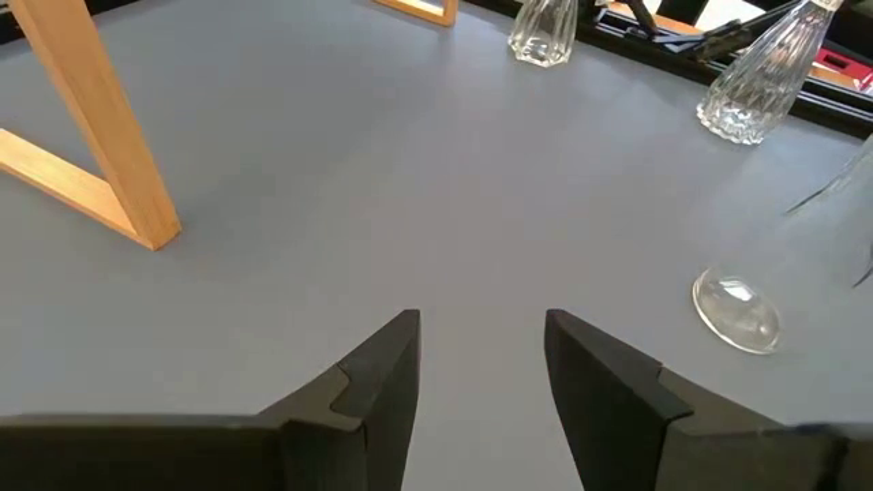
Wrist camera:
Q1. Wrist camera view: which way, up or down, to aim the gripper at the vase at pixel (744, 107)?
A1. up

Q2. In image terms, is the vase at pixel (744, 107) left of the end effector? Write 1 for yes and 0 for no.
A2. 0

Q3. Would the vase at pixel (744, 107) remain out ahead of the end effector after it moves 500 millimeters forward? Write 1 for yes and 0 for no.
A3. 0

